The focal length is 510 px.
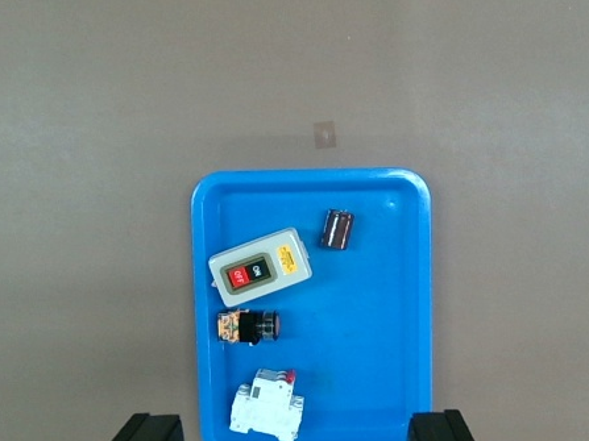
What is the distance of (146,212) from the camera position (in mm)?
600

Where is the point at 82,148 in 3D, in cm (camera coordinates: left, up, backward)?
(24.1, 8.2, -60.2)

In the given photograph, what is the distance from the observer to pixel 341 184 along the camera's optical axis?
0.569 m

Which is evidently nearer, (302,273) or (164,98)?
(302,273)

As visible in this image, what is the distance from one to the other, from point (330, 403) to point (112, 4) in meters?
0.519

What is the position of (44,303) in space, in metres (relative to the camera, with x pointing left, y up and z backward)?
(0.293, -0.098, -0.611)

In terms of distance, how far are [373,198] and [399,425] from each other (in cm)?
27.1

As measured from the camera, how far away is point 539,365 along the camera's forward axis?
22.90 inches

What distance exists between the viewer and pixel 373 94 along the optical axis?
1.904 ft

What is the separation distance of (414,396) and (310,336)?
0.139m

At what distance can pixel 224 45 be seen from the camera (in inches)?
23.14

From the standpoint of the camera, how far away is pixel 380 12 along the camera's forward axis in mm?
576

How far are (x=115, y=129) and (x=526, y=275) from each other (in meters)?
0.503

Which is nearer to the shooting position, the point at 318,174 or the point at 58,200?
the point at 318,174

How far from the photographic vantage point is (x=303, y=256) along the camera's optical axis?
1.795 feet

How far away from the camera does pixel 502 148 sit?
1.884 ft

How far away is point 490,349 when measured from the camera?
584mm

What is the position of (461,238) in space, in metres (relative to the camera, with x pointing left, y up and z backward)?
(-0.195, -0.022, -0.581)

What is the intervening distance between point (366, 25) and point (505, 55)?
0.525 feet

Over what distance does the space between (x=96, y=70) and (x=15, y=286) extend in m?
0.268

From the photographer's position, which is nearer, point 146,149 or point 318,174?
point 318,174
